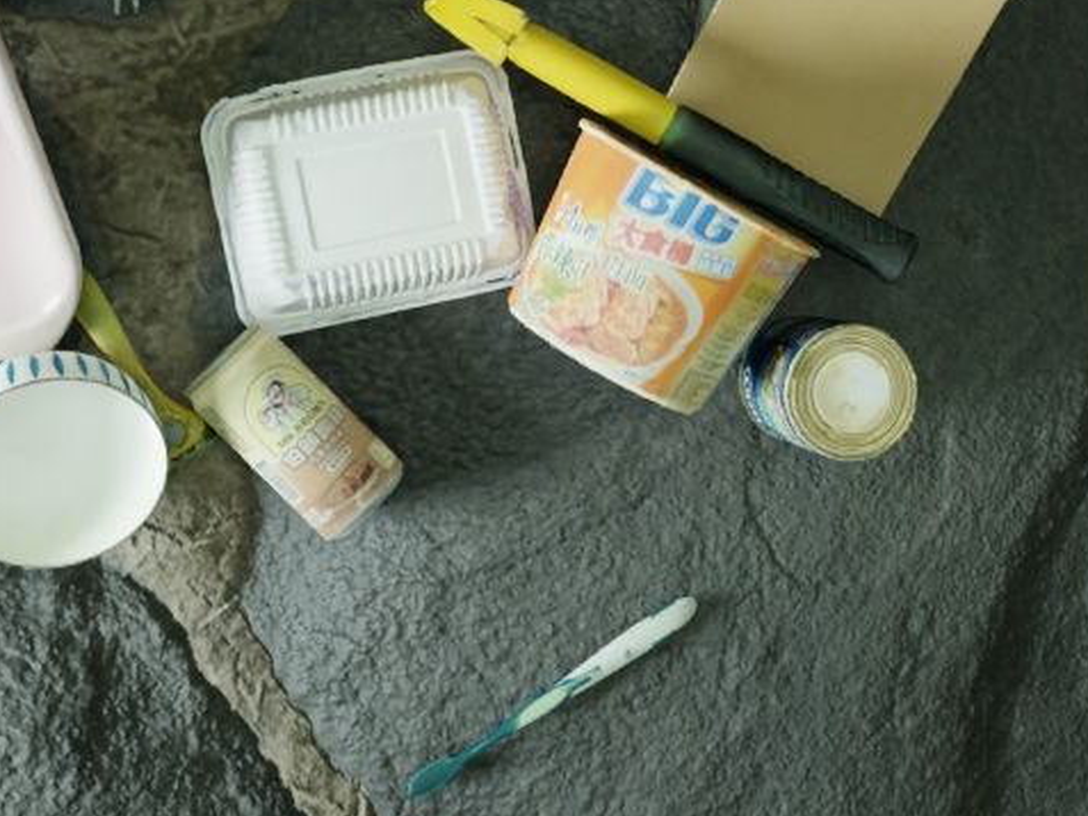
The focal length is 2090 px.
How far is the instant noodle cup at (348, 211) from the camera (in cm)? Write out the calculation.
Edges: (217, 220), (523, 154)
Actual span across the line of sight ≈ 17.2 cm
Span in the image = √((523 - 217)² + (220 - 154)²) = 313 px
Depth = focal length · actual span / span in the image = 2090 · 17.2 / 313 = 114.8 cm
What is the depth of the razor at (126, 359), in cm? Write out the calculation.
Edges: (80, 288), (199, 448)
Actual span across the line of sight ≈ 10.8 cm
Span in the image = √((199 - 80)² + (448 - 288)²) = 199 px
Depth = focal length · actual span / span in the image = 2090 · 10.8 / 199 = 113.4 cm
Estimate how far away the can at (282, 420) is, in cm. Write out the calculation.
Edges: (219, 355), (373, 508)
Actual span across the line of sight ≈ 11.8 cm
Span in the image = √((373 - 219)² + (508 - 355)²) = 217 px
Depth = focal length · actual span / span in the image = 2090 · 11.8 / 217 = 113.6 cm
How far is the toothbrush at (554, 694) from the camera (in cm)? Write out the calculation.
Edges: (407, 795), (698, 600)
Actual span across the line of sight ≈ 19.8 cm
Span in the image = √((698 - 407)² + (795 - 600)²) = 350 px
Depth = focal length · actual span / span in the image = 2090 · 19.8 / 350 = 118.2 cm
